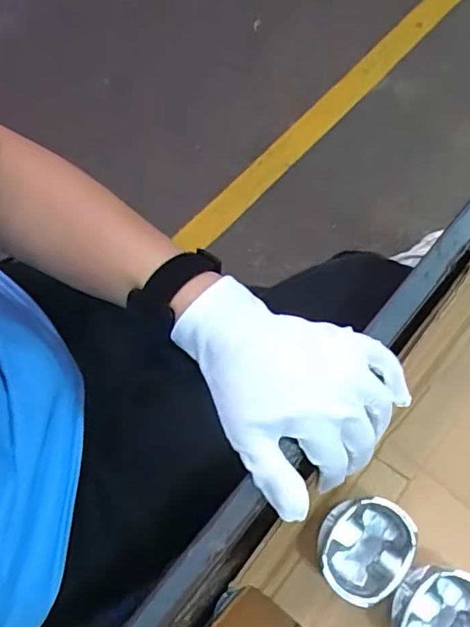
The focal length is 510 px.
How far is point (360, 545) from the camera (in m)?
0.39
